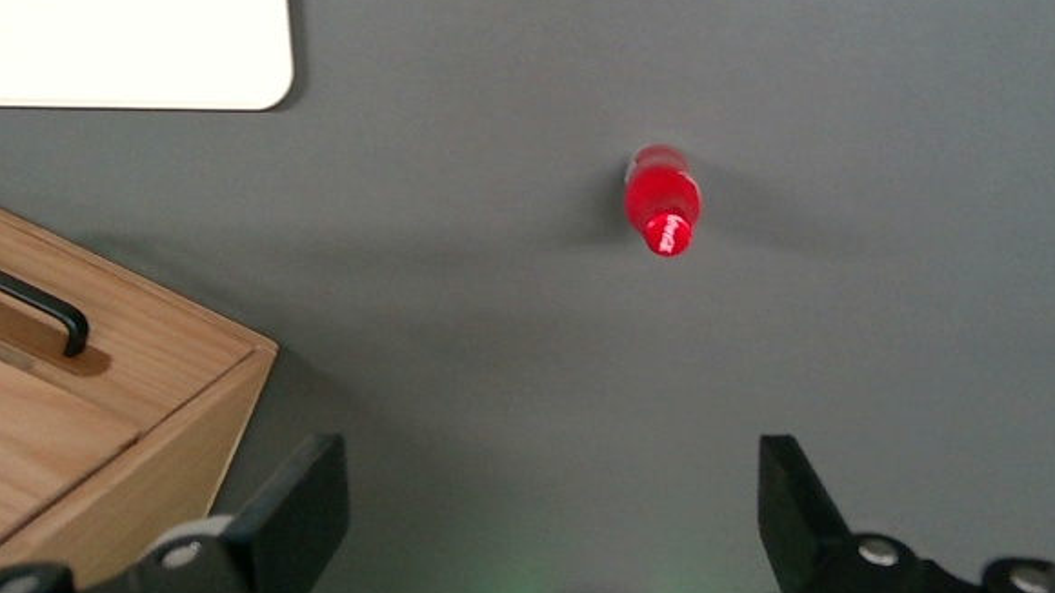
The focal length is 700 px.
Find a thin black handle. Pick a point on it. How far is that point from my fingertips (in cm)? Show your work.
Where the fingertips would meet: pixel (544, 449), depth ≈ 15.5 cm
Thin black handle: pixel (68, 315), depth ≈ 50.2 cm
Ahead = object depth − fingertip depth = 50.2 − 15.5 = 34.7 cm
Right of the fingertips ≈ -36.7 cm
Down from the fingertips ≈ 2.5 cm
Total distance = √(ahead² + right² + down²) = √(34.7² + (-36.7)² + 2.5²) = 50.6 cm
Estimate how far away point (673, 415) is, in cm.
64.5
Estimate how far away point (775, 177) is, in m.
0.59
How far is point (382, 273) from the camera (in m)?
0.62
